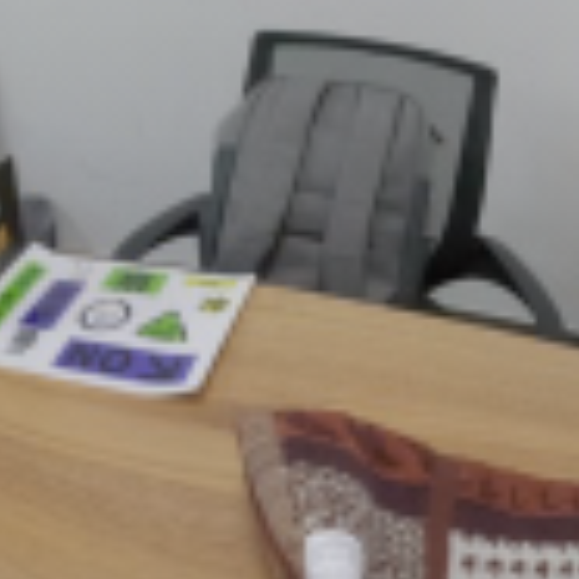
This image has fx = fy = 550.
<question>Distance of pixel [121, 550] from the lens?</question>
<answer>21.4cm.</answer>
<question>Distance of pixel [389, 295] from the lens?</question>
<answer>76.3cm.</answer>
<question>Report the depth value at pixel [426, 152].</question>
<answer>77.7cm.</answer>
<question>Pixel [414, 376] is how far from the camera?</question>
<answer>33.1cm.</answer>
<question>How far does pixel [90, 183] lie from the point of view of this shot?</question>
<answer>159.2cm.</answer>
